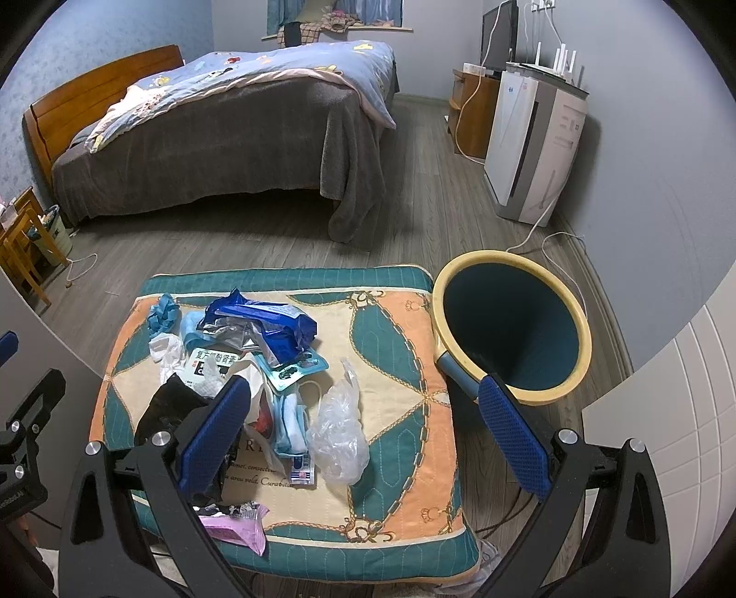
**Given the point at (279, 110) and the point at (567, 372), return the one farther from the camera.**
the point at (279, 110)

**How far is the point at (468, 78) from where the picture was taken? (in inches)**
about 41.5 inches

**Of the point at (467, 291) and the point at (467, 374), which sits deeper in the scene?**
the point at (467, 291)

